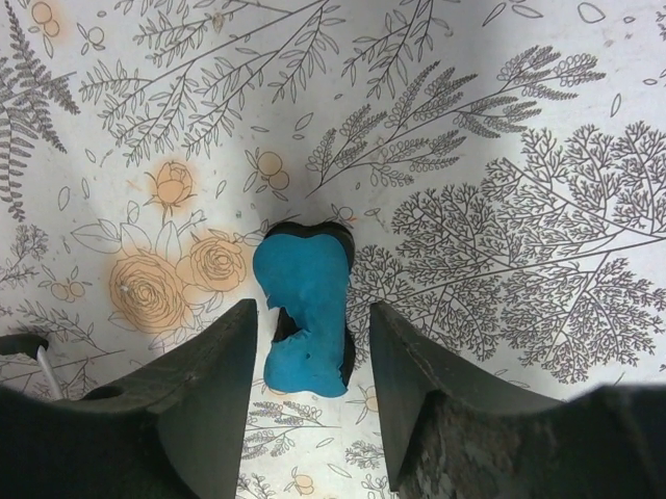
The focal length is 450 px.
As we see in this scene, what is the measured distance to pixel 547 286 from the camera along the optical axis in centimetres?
18.3

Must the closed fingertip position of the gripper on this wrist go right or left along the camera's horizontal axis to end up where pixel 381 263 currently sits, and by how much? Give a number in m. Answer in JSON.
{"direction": "right", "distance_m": 0.027}

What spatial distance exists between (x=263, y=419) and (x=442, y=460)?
17.9cm

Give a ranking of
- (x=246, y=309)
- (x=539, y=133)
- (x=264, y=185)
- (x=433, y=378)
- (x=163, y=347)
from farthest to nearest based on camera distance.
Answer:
1. (x=163, y=347)
2. (x=264, y=185)
3. (x=539, y=133)
4. (x=246, y=309)
5. (x=433, y=378)

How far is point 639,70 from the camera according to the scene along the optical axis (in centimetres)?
15.4

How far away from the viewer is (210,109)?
0.178m

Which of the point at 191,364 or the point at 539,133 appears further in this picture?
the point at 539,133

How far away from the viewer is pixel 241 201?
18.9cm

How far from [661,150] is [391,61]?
9.9cm

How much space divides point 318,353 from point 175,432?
0.109 metres

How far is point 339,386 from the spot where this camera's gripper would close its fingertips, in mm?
49

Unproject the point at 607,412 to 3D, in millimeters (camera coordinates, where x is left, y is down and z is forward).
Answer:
(-20, 12, 34)

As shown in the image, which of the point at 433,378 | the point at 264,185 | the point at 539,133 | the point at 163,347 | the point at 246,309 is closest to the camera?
the point at 433,378

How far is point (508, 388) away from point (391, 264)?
112mm

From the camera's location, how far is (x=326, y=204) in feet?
0.605

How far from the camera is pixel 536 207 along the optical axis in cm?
17.3

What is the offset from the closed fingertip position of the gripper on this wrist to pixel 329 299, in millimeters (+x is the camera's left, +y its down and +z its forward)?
(-6, 0, 19)

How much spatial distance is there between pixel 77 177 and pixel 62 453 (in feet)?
0.611

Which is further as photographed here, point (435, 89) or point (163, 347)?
point (163, 347)

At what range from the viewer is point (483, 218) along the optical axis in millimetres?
178

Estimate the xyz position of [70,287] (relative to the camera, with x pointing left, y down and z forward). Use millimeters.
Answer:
(130, 19, 216)

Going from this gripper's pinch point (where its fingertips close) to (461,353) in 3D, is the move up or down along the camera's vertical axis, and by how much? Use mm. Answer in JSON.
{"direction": "down", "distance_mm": 26}

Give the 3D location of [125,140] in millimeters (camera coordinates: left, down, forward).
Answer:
(88, -46, 188)

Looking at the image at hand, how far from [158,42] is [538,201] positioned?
0.158 meters

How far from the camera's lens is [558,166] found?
168 millimetres

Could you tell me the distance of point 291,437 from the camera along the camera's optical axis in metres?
0.226
